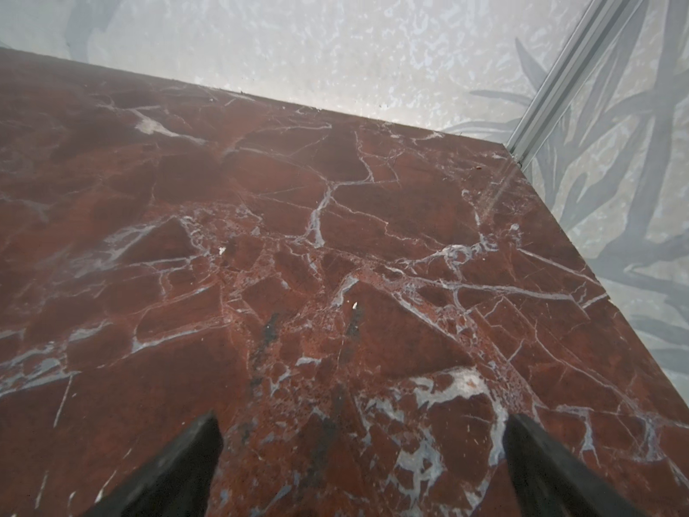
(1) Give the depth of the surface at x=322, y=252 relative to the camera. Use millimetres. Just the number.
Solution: 230
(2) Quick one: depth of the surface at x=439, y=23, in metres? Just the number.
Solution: 0.353
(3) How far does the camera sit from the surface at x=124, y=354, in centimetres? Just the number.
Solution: 16.1
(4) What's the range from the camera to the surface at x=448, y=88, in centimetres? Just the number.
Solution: 40.5
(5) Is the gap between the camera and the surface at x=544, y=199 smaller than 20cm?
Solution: no
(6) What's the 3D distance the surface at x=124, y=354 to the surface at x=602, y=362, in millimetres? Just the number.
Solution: 319
